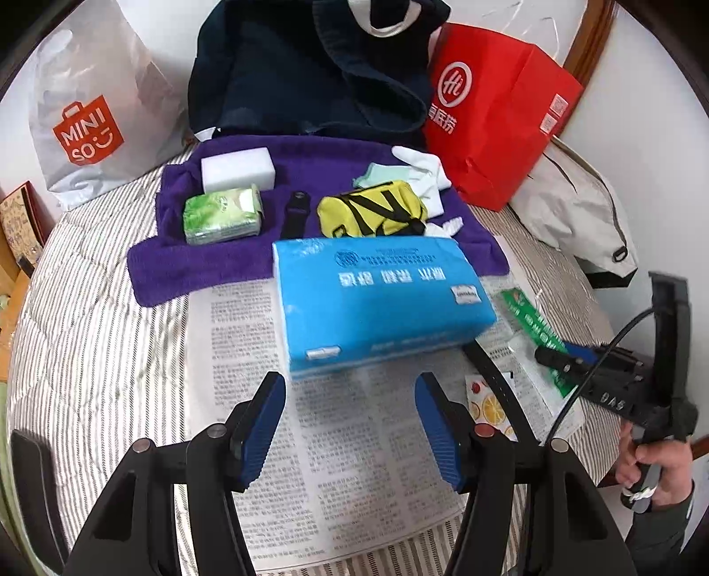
the red paper bag at (x=496, y=110) depth (from camera):
23.9 cm
the yellow pouch at (x=372, y=213) distance from viewpoint:
24.9 cm
sensor-to-green tissue pack at (x=221, y=214) distance:
21.8 cm
camera range to the cream bag at (x=576, y=213):
30.0 cm
the white sponge at (x=237, y=168) z-depth:
24.9 cm
far object the blue tissue pack at (x=377, y=297) vs the purple towel at (x=221, y=262):
the purple towel
nearer item, the spot at pixel (x=516, y=102) vs the newspaper at (x=318, y=428):
the newspaper at (x=318, y=428)
